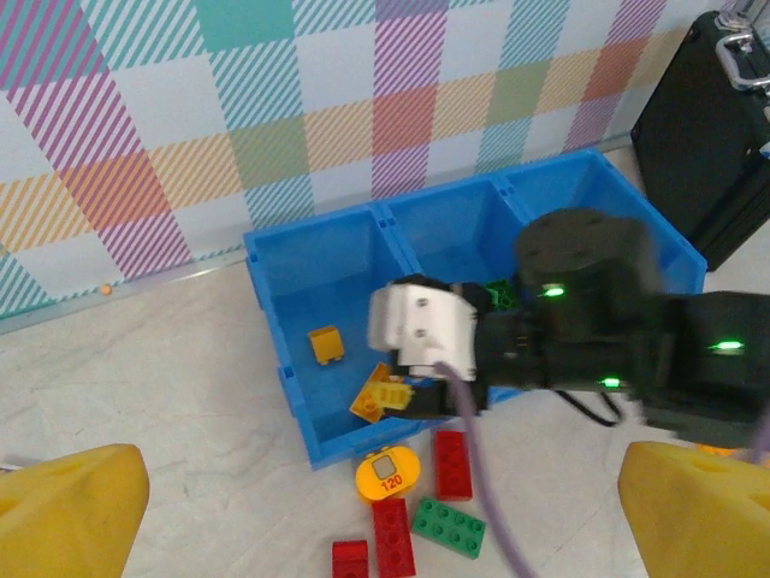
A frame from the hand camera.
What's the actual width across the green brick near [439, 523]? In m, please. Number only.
0.031
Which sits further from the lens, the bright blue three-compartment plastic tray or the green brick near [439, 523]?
bright blue three-compartment plastic tray
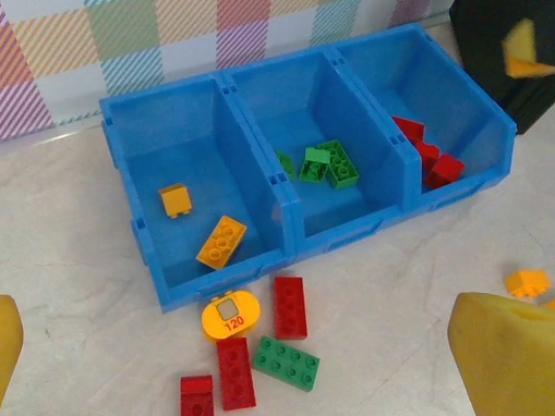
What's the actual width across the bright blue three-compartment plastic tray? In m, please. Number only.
0.248
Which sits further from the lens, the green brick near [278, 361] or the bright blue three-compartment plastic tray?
bright blue three-compartment plastic tray
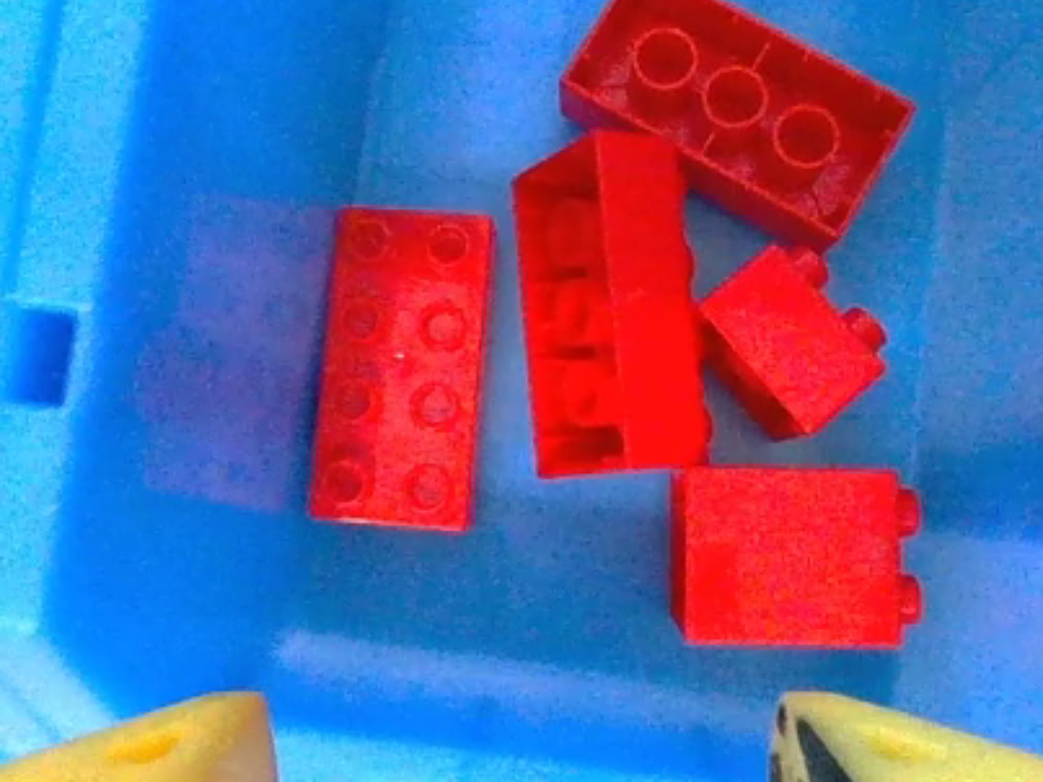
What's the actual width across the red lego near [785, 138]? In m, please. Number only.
0.034
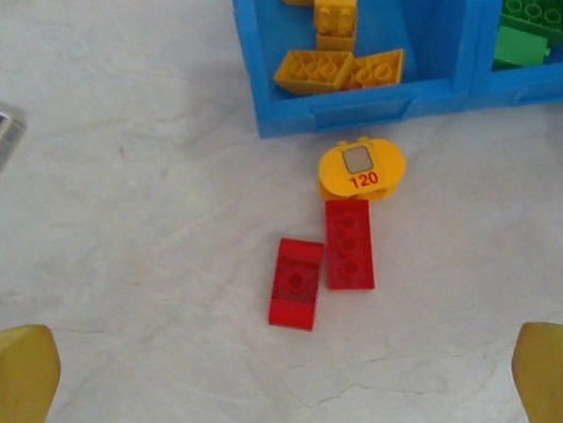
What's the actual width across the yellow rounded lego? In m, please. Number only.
0.062
